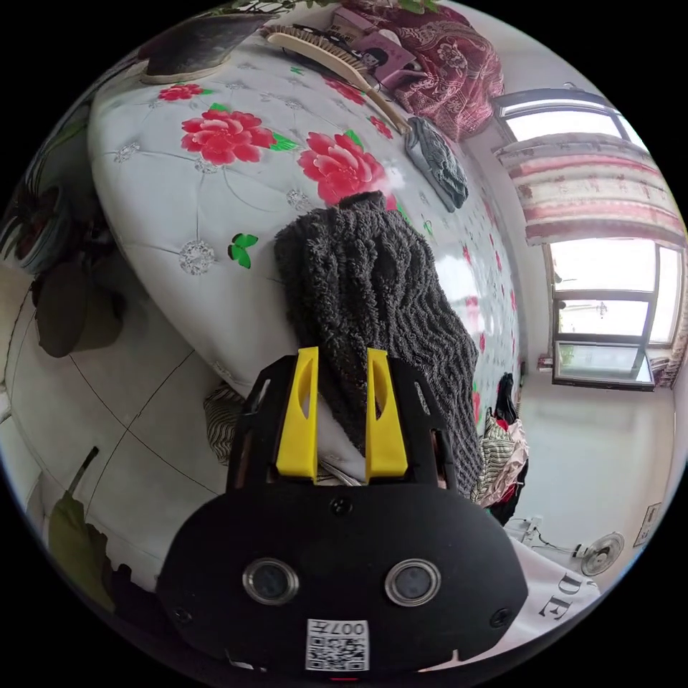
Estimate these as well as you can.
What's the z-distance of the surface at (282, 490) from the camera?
Close to 1.9 inches.
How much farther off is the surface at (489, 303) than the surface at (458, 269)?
The surface at (489, 303) is 9.2 inches farther back.
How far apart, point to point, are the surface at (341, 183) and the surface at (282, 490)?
Straight line: 13.3 inches.
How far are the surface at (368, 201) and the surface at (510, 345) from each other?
Estimated: 59.1 inches.
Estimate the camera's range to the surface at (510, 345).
About 45.4 inches.
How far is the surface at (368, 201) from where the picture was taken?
It's about 7.9 inches away.
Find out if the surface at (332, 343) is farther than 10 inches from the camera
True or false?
false
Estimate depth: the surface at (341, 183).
It's roughly 9.2 inches from the lens.
